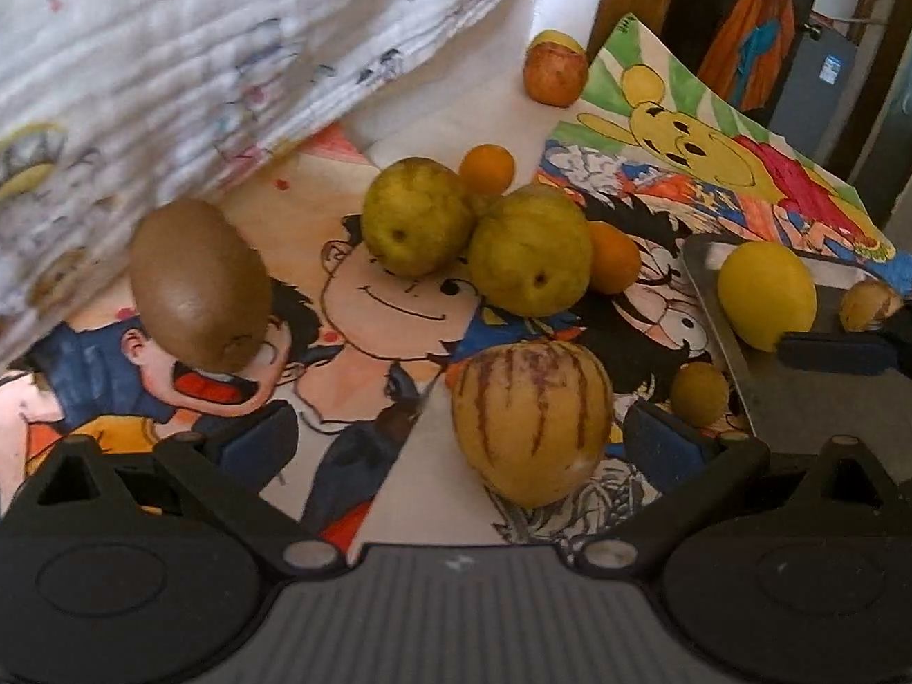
Taking depth into account, the brown kiwi-like fruit located at (200, 285) and the striped tan melon located at (531, 404) are 109 mm apart.
Side to side, the width of the striped tan melon located at (531, 404) is about 48 mm.
